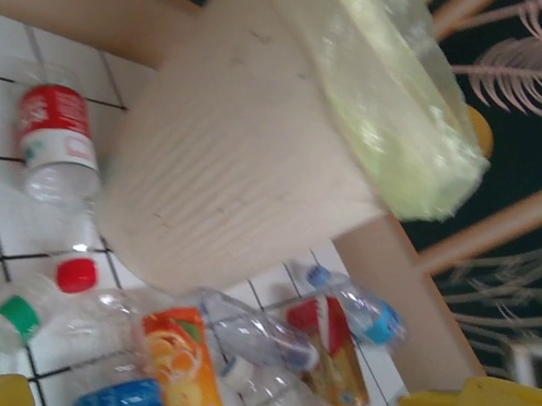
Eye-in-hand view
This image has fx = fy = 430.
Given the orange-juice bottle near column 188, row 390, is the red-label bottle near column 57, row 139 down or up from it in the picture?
up

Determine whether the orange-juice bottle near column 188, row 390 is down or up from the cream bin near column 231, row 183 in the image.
down

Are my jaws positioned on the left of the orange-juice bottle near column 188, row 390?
no

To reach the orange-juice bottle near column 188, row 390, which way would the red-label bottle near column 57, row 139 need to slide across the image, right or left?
right

